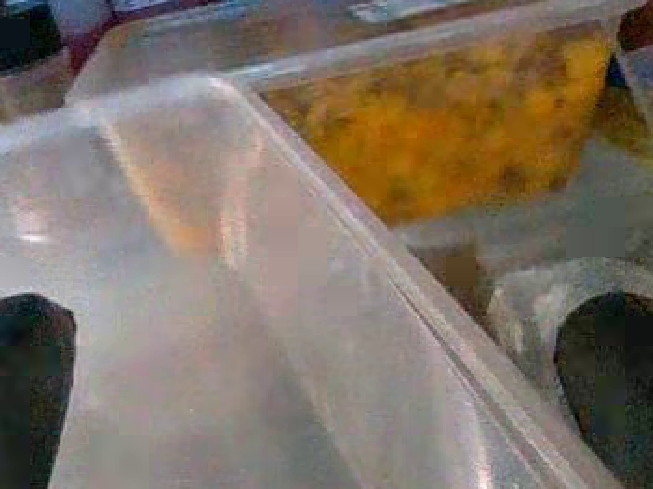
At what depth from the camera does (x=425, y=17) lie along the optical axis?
23.0cm

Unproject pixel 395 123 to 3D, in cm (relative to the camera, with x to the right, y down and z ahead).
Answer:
(2.0, -3.5, 22.3)

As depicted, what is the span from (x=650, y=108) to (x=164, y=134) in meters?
0.134

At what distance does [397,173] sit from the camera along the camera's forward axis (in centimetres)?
23.1

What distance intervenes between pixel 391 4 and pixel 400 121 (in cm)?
5.5

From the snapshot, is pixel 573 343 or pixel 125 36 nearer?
pixel 573 343

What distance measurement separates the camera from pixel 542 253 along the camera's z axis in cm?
27.0

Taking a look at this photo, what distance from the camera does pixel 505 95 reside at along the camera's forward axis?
0.225 m

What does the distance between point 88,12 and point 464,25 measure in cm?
16.1

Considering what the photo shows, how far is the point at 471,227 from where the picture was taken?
0.264 m

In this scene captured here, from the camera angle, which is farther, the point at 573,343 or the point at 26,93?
the point at 26,93

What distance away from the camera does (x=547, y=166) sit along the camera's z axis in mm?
240

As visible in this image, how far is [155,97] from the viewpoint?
0.205 metres

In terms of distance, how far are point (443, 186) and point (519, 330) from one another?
0.069 metres

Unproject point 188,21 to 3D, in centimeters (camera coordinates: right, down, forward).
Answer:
(-5.3, -8.6, 28.8)

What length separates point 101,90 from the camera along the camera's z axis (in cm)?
21.3
